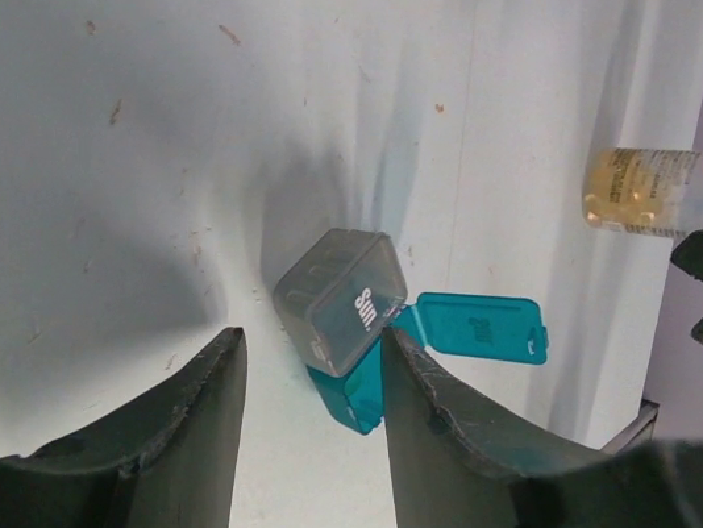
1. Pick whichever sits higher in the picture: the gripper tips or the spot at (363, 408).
The gripper tips.
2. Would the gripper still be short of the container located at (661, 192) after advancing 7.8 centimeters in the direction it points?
Yes.
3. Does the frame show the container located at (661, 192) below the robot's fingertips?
No.
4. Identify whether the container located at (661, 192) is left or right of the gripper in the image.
right
